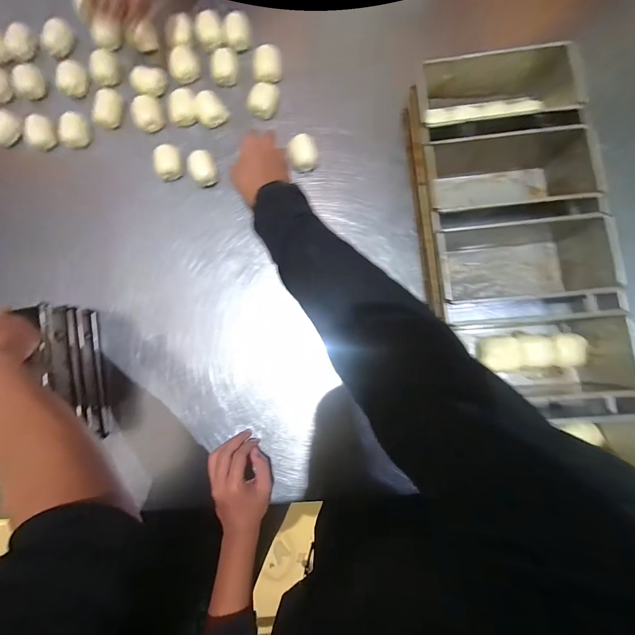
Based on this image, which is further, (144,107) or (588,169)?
(144,107)

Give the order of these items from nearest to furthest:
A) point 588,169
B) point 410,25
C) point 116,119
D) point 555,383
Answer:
point 588,169
point 555,383
point 116,119
point 410,25

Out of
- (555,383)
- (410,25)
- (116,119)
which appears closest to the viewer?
(555,383)

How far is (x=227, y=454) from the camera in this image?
0.420 metres

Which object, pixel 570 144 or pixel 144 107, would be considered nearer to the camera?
pixel 570 144

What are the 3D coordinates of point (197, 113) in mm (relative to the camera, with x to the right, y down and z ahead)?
(-207, -348, 510)

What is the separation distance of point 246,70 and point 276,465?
26.62 inches

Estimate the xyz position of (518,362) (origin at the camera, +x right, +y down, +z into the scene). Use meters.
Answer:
(0.285, 0.065, 0.436)

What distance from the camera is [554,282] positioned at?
1.520 feet

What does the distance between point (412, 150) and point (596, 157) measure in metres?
0.228

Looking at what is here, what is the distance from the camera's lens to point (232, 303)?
493mm

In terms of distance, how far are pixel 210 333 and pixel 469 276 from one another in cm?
42.0

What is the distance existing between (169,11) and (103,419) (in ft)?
2.256

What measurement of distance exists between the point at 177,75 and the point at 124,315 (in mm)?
415

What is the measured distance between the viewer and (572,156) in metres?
0.426

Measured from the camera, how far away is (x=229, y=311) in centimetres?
49.2

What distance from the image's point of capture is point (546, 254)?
0.473m

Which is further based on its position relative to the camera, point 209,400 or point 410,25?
point 410,25

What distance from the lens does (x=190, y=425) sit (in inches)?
18.49

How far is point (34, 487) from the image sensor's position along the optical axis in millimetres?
266

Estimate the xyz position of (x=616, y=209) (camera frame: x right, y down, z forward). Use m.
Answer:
(0.478, -0.172, 0.493)

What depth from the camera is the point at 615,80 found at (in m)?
0.547

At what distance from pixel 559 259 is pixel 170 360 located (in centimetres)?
62.9
